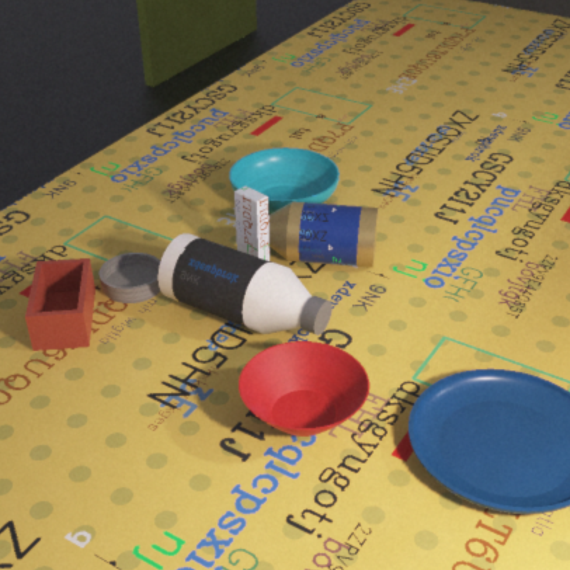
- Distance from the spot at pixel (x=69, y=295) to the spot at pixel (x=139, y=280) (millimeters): 65
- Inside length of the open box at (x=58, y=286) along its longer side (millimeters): 71
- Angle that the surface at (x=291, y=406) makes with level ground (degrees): 0
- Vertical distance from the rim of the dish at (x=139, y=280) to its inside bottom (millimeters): 13
